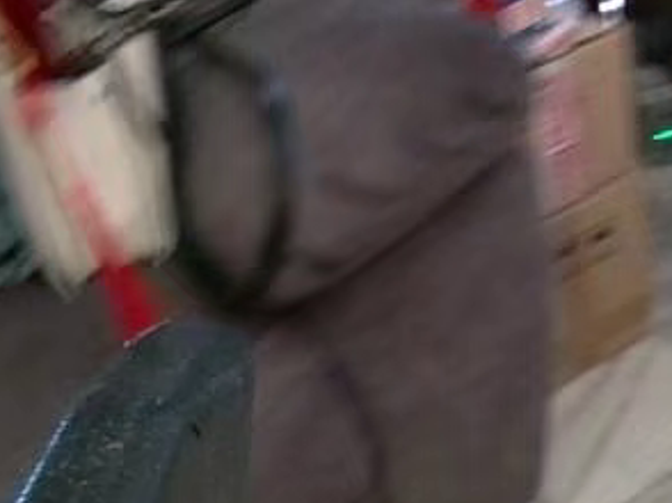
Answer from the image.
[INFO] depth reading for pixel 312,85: 68.7 centimetres.
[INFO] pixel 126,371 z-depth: 8.4 centimetres.
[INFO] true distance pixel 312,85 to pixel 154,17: 26.8 centimetres.
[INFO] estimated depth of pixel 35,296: 77.2 centimetres.
